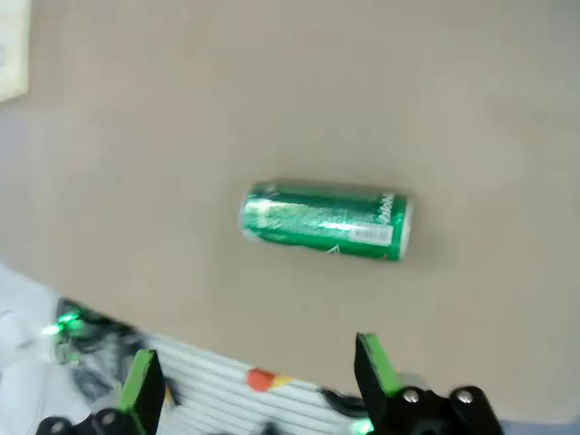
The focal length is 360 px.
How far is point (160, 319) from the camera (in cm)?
44.7
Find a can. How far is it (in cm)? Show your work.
Position in the image: (325, 220)
Edge pixels: (242, 204), (410, 228)
Size in the image = √((410 − 242)² + (228 − 204)²) = 170 px
Real size ≈ 13.5 cm
Distance = focal length × real size / size in the image = 360 × 13.5 / 170 = 28.6 cm
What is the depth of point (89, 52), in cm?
39.7
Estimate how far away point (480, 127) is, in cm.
24.3
